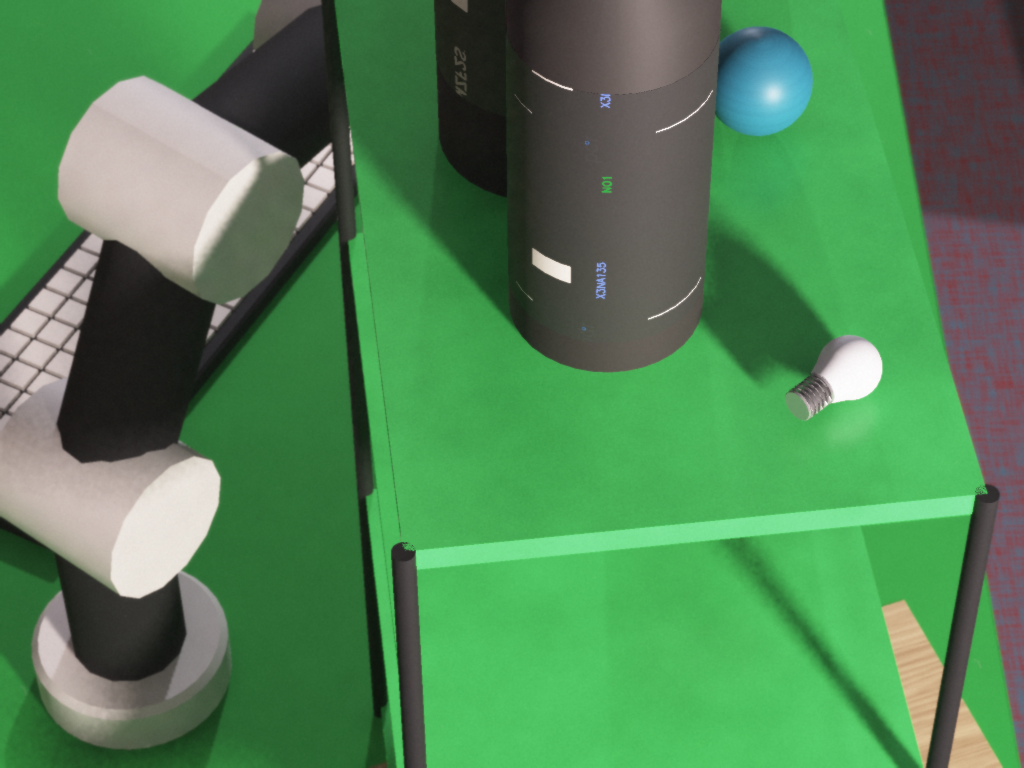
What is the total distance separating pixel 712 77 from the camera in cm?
90.3

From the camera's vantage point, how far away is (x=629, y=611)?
3.711 feet

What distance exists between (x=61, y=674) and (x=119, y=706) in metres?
0.039

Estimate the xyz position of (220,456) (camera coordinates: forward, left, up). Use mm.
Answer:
(1670, 171, -42)

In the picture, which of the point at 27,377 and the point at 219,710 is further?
the point at 27,377

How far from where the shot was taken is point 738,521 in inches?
36.75

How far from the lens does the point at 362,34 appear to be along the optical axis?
1093 mm

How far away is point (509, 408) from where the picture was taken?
0.965m

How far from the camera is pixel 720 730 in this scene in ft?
3.585

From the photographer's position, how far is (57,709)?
1.526 metres

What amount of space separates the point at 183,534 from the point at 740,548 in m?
0.392

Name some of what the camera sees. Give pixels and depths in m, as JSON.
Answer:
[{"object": "ball", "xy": [761, 81], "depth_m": 1.024}]

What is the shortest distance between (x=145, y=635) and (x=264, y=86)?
300 mm

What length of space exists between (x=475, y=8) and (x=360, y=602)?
26.66 inches

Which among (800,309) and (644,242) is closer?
(644,242)

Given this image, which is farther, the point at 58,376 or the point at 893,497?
the point at 58,376

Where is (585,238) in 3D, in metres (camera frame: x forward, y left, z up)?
(0.928, -0.024, 0.047)

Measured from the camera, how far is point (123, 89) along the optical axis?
4.484ft
